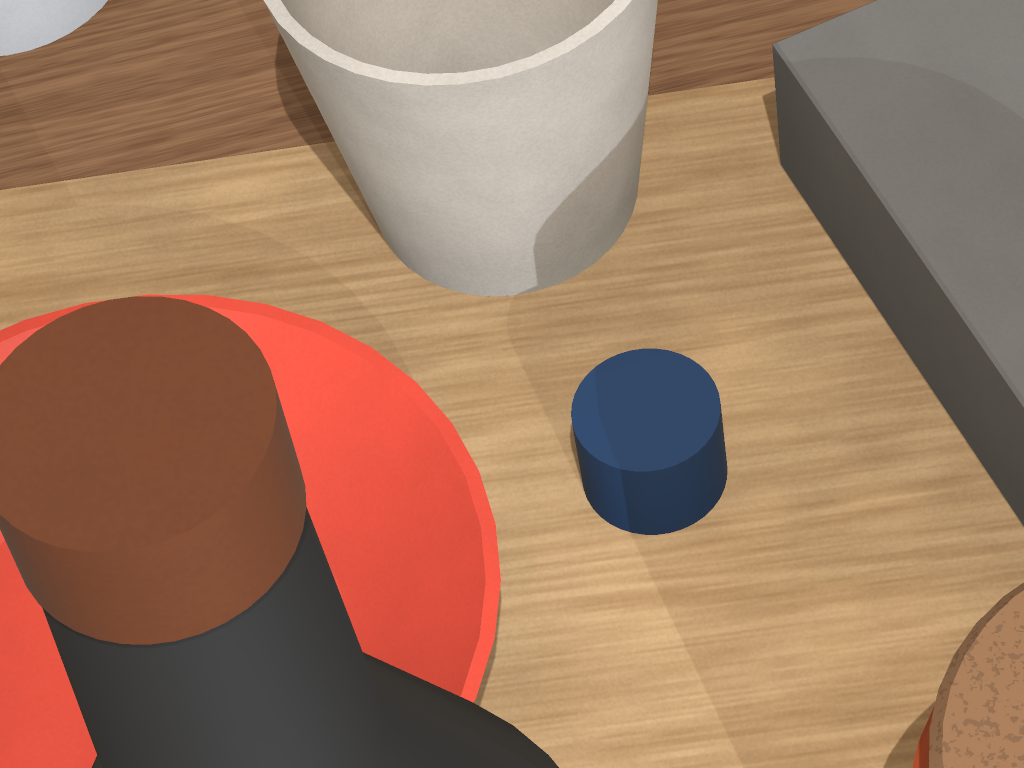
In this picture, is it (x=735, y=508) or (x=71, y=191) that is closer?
(x=735, y=508)

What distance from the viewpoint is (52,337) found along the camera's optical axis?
12.12 inches

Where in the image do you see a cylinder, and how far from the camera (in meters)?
(650,441), 0.628 meters

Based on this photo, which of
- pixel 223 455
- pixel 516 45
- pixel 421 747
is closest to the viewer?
pixel 223 455

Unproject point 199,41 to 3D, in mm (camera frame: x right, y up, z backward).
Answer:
(-74, 81, -739)

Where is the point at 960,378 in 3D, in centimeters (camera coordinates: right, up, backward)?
(9.1, 0.1, -63.3)

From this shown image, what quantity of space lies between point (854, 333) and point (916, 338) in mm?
20

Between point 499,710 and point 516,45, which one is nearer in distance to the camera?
point 499,710

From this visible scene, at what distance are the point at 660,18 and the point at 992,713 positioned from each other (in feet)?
0.96

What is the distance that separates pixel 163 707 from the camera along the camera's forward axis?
0.32 meters

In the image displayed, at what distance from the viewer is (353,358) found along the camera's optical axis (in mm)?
649

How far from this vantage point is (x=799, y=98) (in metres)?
0.66

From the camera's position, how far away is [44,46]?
74.3 cm

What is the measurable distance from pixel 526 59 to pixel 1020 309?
10.9cm

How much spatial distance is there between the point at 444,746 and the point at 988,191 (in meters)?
0.30

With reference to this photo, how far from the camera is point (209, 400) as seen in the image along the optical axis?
0.30m

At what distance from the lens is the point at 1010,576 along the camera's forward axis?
0.63 m

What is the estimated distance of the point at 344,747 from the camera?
13.29 inches
